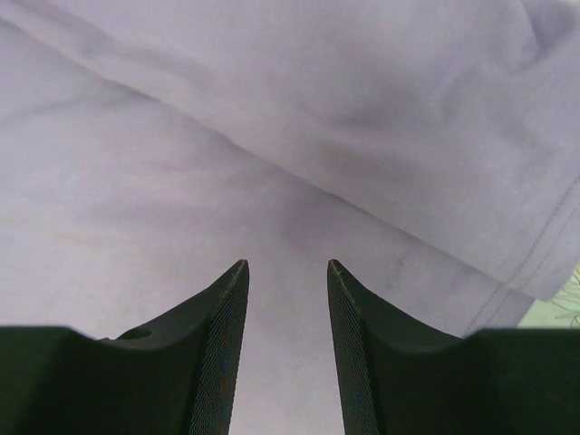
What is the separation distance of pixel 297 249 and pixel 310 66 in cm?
9.2

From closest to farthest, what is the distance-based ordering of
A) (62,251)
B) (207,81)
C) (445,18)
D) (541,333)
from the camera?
(541,333) < (445,18) < (207,81) < (62,251)

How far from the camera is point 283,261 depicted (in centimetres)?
19.7

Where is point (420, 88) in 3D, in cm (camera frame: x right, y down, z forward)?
(5.8, -6.0, 15.9)

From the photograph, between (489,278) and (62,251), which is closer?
(489,278)

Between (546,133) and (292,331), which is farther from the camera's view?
(292,331)

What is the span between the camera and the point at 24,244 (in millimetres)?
228

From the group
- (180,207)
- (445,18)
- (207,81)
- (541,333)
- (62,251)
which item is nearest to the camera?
(541,333)

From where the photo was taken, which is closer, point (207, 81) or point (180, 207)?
point (207, 81)

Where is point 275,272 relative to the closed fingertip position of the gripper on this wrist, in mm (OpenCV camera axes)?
(-7, 9, 51)

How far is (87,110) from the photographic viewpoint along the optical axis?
0.630ft

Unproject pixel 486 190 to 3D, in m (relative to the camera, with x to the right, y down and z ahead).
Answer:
(0.092, -0.014, 0.166)

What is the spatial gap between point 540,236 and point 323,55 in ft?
0.437

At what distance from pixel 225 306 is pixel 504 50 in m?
0.153

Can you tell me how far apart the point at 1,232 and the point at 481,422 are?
0.283m

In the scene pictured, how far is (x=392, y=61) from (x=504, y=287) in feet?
0.406

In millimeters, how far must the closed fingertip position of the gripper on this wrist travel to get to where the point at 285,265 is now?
49

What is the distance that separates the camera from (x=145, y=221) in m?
0.206

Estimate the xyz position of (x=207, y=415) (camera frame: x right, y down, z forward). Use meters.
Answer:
(-0.018, 0.041, 0.075)

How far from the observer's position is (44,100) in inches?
7.67

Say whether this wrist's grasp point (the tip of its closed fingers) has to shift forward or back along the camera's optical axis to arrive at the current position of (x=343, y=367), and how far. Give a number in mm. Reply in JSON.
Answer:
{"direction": "back", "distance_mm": 48}

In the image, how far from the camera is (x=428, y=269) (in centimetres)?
18.3

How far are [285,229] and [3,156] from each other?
0.176 metres

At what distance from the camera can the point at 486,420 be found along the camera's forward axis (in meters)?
0.034

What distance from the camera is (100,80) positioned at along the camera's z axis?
0.186 meters

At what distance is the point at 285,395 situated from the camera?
8.88 inches

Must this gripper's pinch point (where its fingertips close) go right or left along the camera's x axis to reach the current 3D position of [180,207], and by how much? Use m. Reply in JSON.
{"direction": "left", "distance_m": 0.060}
